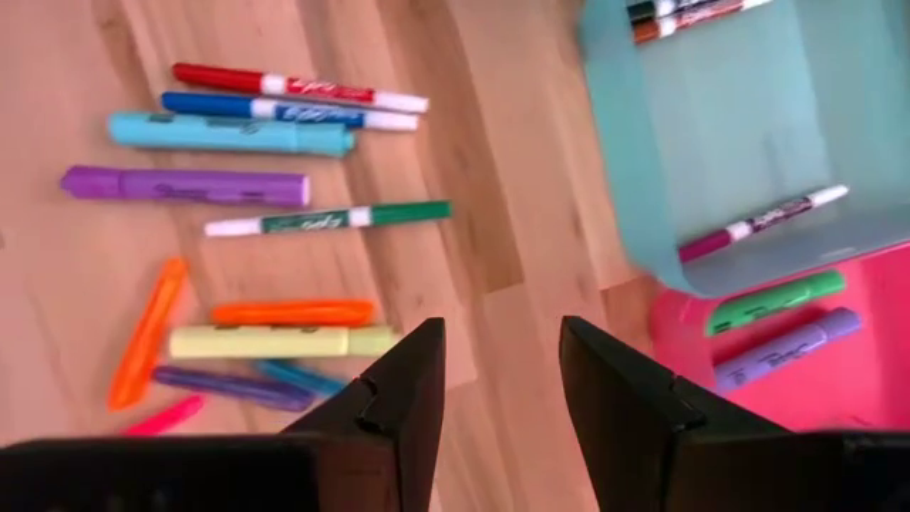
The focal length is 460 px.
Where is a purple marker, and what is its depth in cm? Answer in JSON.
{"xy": [225, 187], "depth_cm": 24.3}
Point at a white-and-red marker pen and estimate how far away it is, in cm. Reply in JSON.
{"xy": [258, 83], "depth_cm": 24.8}
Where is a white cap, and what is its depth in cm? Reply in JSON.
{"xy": [387, 100], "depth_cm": 25.9}
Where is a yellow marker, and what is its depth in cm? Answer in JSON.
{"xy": [253, 342], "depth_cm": 24.9}
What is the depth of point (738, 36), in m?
0.294
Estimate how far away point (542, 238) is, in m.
0.284
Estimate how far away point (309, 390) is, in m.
0.262
